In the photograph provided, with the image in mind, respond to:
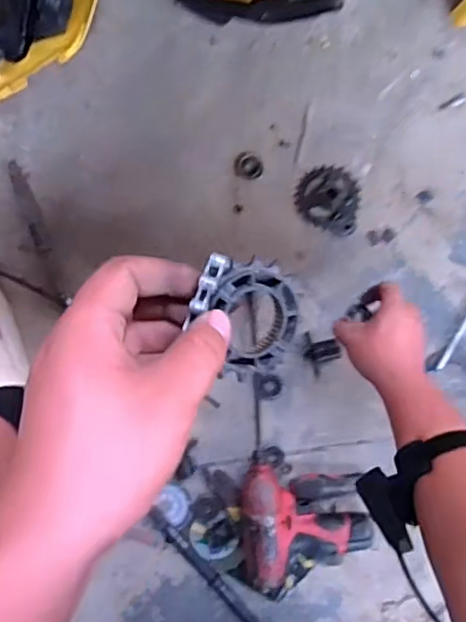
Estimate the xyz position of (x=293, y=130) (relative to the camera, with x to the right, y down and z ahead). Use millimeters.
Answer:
(84, -244, 783)

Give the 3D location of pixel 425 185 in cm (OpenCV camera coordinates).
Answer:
(26.6, -17.2, 79.0)

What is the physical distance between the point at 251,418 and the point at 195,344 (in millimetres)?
547

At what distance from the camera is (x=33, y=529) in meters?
0.20

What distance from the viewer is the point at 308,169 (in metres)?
0.79

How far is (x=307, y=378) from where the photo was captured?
798 mm

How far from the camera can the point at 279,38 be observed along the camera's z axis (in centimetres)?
77.6

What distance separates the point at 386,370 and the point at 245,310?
25.9cm

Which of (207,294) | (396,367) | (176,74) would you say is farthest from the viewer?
(176,74)

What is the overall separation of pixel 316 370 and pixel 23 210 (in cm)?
44.5

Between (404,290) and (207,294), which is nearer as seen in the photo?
(207,294)

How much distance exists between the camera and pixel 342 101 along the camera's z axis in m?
0.79

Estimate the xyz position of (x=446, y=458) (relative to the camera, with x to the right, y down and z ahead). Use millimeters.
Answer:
(173, 119, 462)

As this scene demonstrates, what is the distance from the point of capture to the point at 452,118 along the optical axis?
2.564 feet

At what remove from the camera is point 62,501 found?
0.687 feet

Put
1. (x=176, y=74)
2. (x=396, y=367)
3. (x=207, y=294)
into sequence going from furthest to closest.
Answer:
(x=176, y=74) → (x=396, y=367) → (x=207, y=294)

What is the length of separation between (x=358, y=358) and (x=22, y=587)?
0.44m

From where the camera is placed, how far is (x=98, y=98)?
0.78 m

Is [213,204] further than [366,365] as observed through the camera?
Yes

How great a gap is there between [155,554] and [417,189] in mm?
617

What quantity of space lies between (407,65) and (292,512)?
0.62 m

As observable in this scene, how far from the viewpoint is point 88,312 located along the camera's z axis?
0.24 meters

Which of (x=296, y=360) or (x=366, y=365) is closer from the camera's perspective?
(x=366, y=365)
